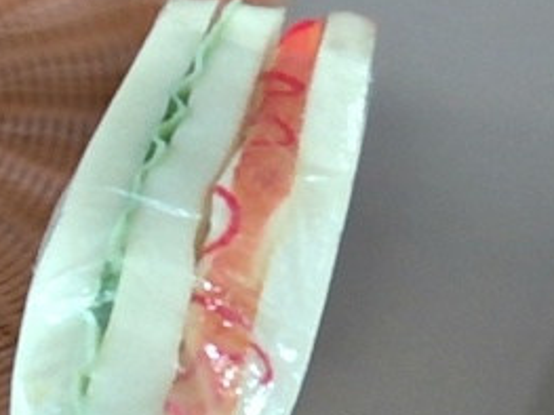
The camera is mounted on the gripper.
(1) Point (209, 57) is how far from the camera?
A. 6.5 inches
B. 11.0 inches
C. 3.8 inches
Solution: A. 6.5 inches
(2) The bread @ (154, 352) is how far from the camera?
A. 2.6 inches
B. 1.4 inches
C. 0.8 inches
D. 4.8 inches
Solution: D. 4.8 inches
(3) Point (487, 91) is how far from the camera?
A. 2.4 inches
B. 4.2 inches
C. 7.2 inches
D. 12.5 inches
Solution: D. 12.5 inches
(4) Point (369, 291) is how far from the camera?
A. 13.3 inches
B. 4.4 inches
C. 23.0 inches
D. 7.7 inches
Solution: A. 13.3 inches
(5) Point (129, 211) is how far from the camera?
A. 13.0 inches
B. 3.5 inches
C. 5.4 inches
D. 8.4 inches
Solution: C. 5.4 inches
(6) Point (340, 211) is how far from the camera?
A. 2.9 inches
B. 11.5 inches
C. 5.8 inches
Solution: C. 5.8 inches
